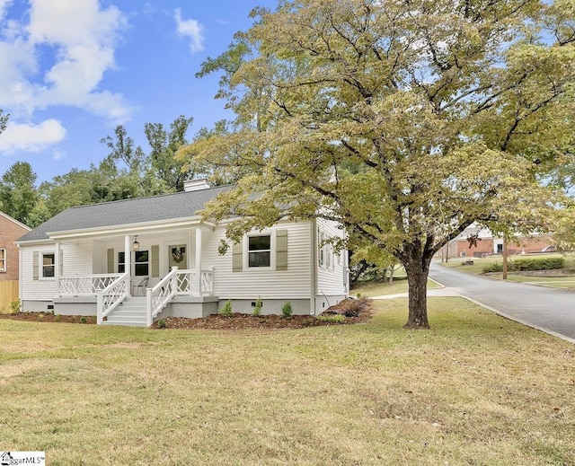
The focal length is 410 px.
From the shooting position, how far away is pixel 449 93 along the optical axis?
1011 cm

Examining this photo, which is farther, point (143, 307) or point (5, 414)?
point (143, 307)

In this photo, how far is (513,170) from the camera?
7895 millimetres

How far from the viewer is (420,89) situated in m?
9.95

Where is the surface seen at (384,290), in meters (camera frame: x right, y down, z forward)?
(6.63, 3.91, 28.02)

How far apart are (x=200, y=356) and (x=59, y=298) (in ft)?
36.8

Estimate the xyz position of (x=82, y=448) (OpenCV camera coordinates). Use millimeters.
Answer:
(-1657, 1740, 3322)

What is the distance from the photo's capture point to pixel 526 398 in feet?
15.5

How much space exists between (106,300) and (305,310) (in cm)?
675

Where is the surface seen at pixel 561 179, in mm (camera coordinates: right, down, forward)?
(8997, -1767, 13492)

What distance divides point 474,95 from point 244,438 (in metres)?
9.76

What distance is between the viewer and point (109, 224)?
1616 centimetres

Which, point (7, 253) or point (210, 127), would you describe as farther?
point (210, 127)

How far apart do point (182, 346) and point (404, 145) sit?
663 cm

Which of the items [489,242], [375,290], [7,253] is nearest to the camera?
[7,253]

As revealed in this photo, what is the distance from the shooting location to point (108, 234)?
1563 cm

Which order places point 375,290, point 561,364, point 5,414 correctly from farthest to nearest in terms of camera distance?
point 375,290, point 561,364, point 5,414

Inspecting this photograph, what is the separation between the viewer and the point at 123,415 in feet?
13.4

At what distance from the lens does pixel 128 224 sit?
1524 cm

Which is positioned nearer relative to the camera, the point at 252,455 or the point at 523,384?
the point at 252,455

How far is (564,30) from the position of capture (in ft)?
30.4

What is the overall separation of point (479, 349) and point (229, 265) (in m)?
9.11

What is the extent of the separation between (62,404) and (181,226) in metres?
9.79
